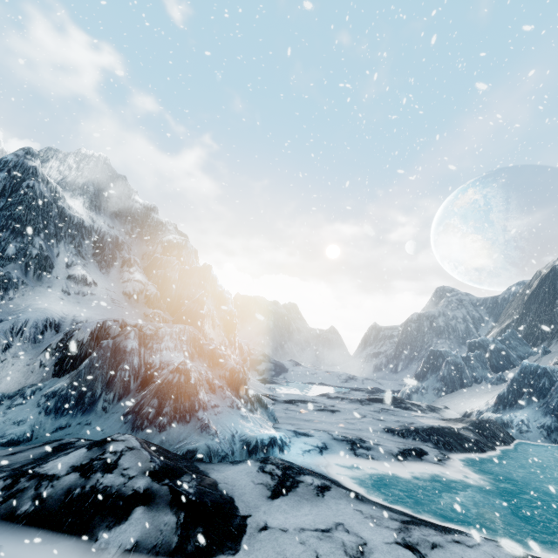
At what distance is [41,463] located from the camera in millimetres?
7449

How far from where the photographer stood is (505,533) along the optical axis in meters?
8.07

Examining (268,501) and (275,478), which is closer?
(268,501)

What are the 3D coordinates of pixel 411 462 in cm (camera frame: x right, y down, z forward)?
(607, 838, 1273)

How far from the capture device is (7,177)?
22.2 m

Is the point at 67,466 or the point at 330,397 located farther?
the point at 330,397

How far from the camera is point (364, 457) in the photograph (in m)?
12.7

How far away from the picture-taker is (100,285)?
24969 mm

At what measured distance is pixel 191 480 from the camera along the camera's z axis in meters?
7.30

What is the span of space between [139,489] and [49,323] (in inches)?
535

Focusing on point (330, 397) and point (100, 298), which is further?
point (330, 397)

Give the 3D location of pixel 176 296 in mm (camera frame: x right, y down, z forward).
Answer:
(-11589, 2022, 31562)

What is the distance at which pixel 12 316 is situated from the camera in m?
14.8

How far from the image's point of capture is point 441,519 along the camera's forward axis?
8398mm

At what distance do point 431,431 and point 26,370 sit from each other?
2161 cm

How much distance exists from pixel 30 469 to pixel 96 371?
573 cm

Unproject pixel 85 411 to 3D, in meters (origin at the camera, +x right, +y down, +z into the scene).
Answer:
(-7.95, 5.48, 11.49)

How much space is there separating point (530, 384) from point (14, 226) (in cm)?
4506

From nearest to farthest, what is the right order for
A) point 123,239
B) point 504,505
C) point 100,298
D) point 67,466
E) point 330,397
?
point 67,466, point 504,505, point 100,298, point 330,397, point 123,239

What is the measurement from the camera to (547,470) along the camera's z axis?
48.7ft

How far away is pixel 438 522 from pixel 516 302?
56.9 m

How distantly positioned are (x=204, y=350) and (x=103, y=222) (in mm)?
26320

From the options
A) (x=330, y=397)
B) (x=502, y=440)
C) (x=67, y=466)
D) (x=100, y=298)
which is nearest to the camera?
(x=67, y=466)
